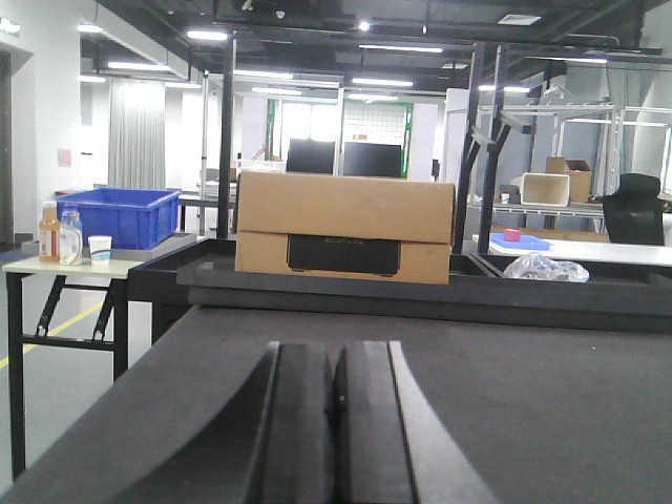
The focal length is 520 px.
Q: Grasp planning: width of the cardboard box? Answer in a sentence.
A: For the cardboard box, the width is 0.7 feet.
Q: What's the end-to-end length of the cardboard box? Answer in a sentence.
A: End to end, the cardboard box spans about 1.5 feet.
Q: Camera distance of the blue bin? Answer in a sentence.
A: The camera sees the blue bin at a depth of 5.7 feet.
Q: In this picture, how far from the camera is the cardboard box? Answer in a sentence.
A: The depth of the cardboard box is 3.6 feet.
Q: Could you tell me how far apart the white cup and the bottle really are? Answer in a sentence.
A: Measured point to point, the white cup and the bottle are 0.5 feet apart.
